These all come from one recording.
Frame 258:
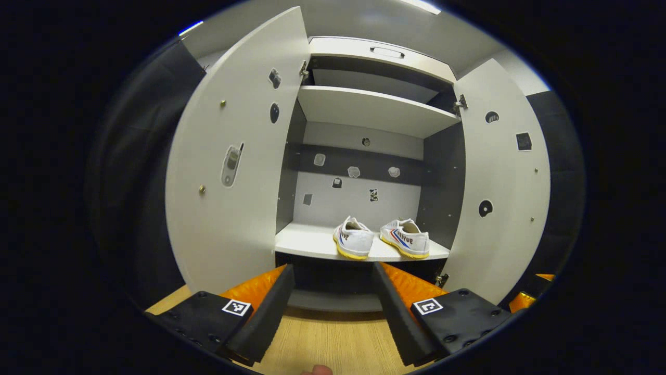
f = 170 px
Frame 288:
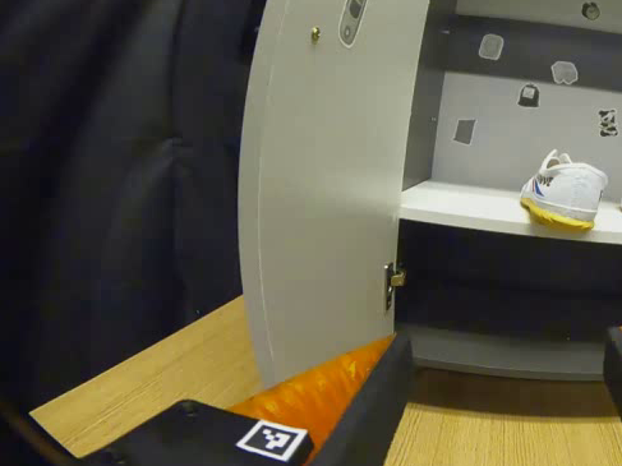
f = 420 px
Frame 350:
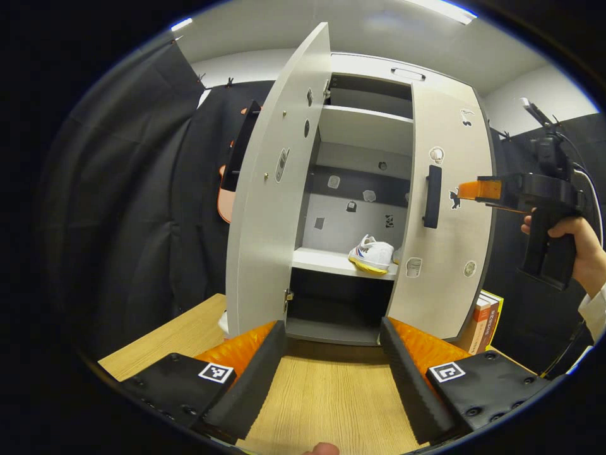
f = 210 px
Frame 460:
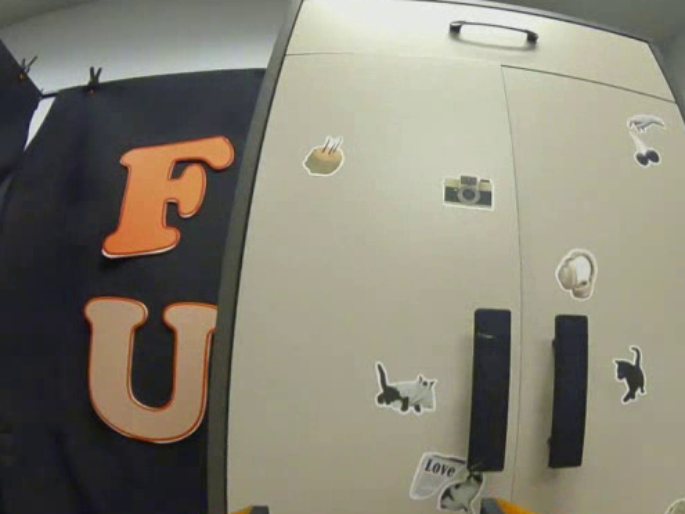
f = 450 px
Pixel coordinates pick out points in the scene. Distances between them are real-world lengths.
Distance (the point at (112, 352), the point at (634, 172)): 93.7 cm
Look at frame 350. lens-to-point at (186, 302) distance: 87.3 cm
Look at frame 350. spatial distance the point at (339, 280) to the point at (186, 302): 80.2 cm
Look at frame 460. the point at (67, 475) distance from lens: 72.7 cm
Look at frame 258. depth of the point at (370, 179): 62.1 cm
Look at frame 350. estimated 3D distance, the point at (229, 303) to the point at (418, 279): 38.4 cm
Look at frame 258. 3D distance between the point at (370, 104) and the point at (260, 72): 34.2 cm
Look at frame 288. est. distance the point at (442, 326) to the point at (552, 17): 62.4 cm
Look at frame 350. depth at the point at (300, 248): 65.7 cm
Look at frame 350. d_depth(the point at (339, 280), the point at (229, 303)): 56.1 cm
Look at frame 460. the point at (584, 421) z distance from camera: 29.0 cm
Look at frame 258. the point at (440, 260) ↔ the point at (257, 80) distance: 66.9 cm
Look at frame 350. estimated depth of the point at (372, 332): 51.4 cm
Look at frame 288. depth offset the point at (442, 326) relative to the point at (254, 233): 39.2 cm
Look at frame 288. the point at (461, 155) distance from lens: 65.7 cm
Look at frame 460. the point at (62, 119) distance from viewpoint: 97.2 cm
